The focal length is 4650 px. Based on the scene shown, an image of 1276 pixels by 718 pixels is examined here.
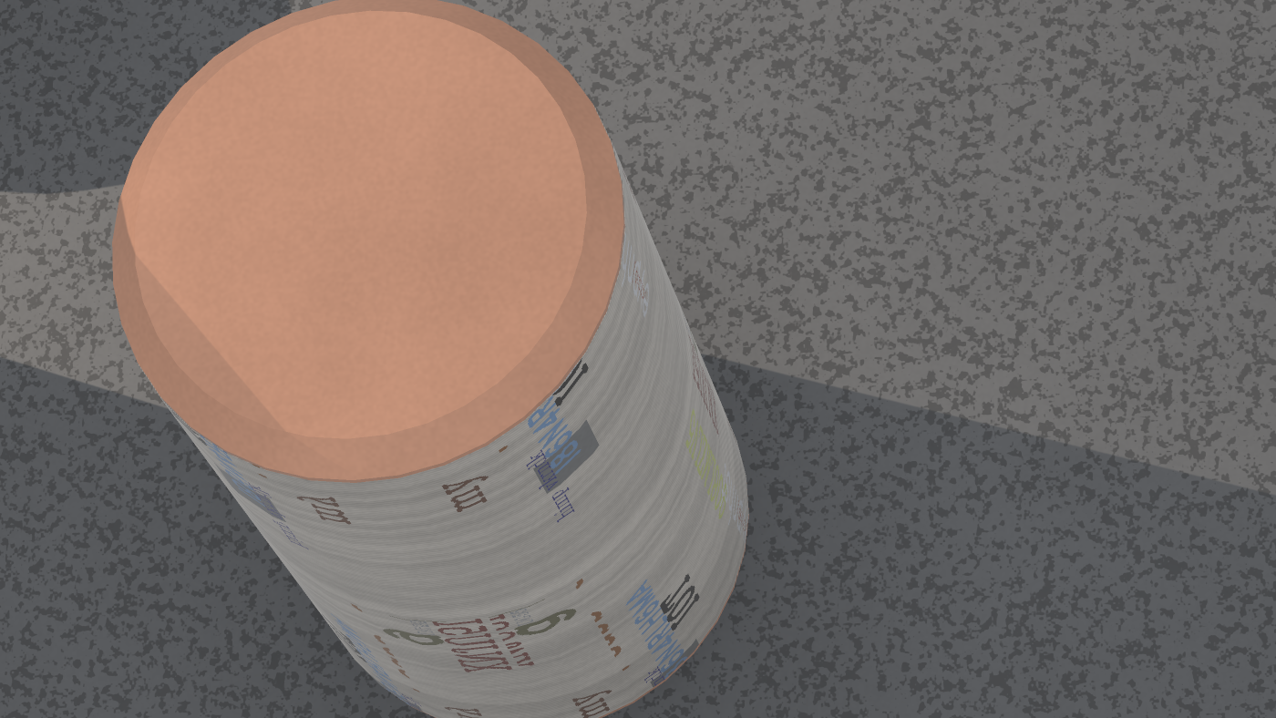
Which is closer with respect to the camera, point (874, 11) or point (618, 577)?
point (618, 577)

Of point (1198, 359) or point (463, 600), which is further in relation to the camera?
point (1198, 359)

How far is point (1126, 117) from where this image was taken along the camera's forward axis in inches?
27.69

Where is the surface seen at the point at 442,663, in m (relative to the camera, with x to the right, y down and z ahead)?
(-0.027, 0.043, 0.649)

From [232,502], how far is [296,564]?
0.08 m

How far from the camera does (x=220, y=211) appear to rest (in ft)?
1.92

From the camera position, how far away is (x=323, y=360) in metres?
0.58

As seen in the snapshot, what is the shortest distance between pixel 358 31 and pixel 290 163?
20mm

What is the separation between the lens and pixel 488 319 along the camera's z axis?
0.57m

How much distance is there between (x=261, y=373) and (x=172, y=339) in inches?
0.50

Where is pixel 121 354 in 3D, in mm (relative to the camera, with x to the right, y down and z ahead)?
(-80, -1, 716)

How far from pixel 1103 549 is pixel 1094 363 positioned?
2.9 centimetres

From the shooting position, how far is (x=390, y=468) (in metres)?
0.57

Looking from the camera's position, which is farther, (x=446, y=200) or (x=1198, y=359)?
(x=1198, y=359)

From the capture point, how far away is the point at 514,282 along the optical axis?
1.891 feet

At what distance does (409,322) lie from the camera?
577 mm

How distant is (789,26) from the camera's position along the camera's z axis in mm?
718
